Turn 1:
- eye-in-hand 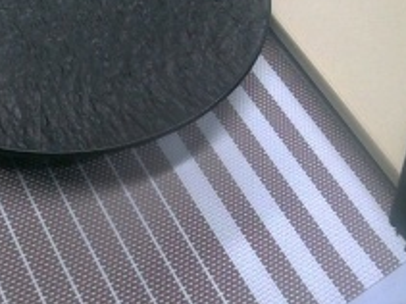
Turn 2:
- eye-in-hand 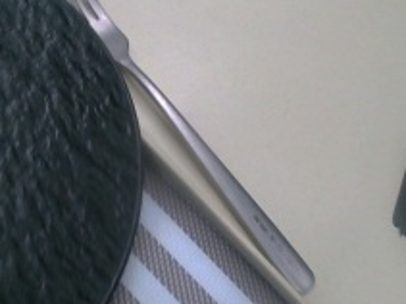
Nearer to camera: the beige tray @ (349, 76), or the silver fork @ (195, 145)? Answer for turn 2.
silver fork
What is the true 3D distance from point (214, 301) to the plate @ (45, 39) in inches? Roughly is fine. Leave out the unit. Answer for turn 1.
6
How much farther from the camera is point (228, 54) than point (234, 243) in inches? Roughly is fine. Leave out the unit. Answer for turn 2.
2
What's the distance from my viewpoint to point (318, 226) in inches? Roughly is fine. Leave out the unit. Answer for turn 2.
8
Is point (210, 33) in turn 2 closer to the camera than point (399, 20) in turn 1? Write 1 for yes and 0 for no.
1
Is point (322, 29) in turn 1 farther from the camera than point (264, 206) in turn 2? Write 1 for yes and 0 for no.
1
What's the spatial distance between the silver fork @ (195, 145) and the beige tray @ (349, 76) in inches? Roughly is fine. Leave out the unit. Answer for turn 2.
4
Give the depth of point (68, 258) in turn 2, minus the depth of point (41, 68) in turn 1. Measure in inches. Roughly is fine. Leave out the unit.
-2
